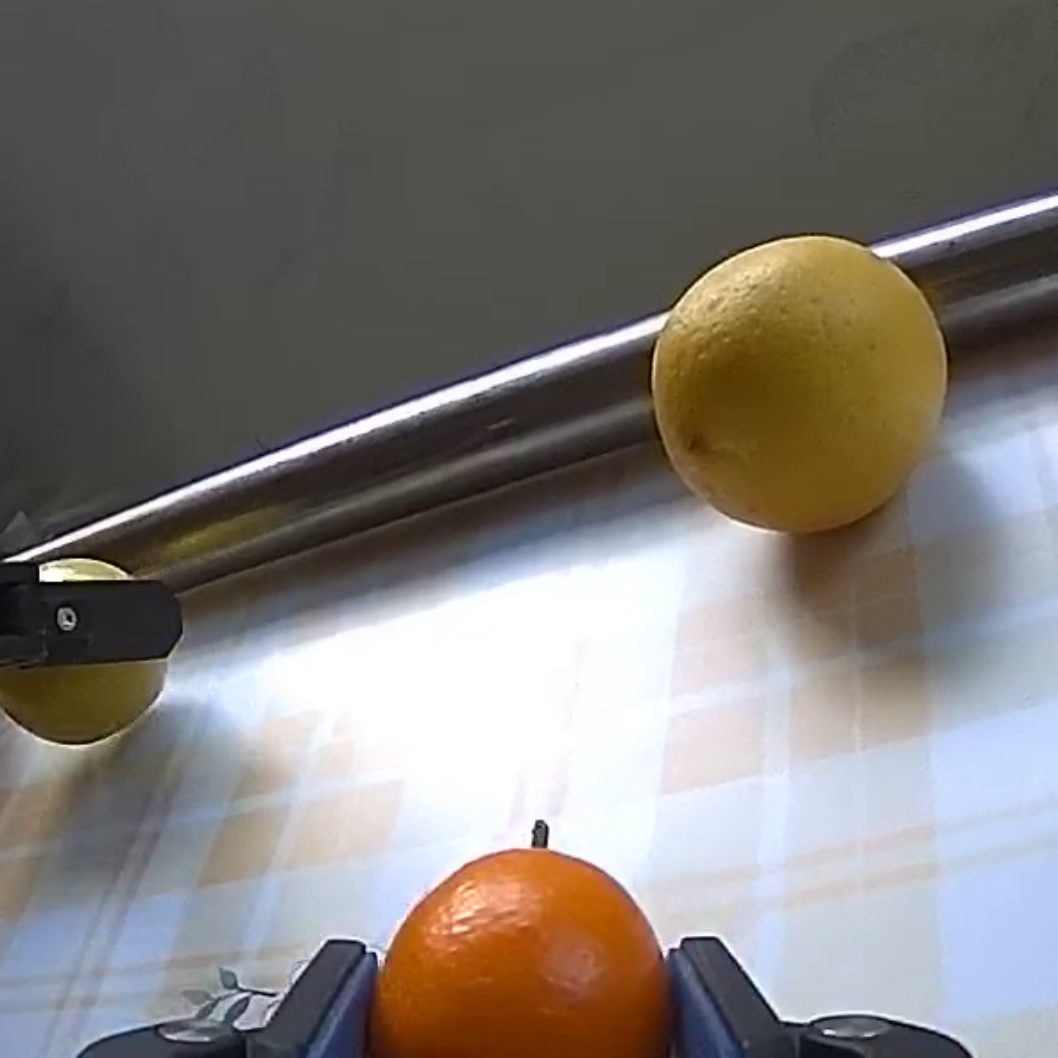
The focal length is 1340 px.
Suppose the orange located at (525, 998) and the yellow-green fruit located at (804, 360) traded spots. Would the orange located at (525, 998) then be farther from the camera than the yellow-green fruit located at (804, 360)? Yes
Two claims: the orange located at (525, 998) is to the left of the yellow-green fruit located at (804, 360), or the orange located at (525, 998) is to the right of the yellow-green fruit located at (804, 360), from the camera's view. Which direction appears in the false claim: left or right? Right
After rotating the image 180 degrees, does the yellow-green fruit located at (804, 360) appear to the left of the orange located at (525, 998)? Yes
